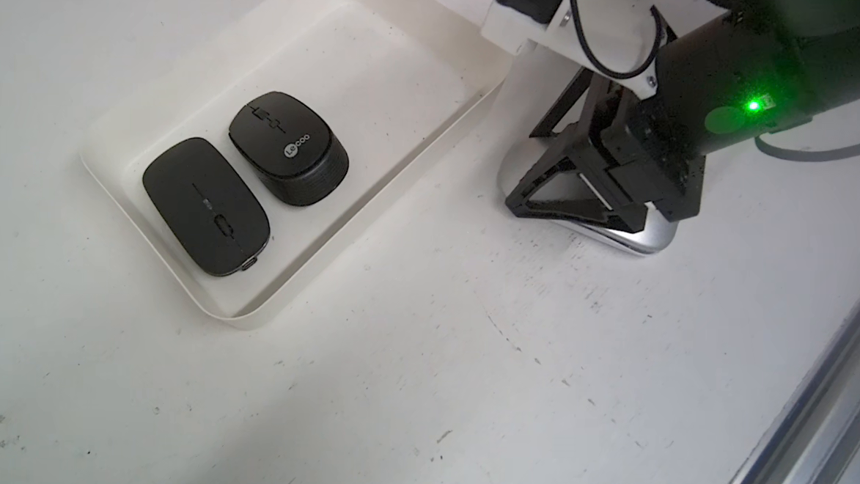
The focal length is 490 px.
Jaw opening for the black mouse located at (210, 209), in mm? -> 57
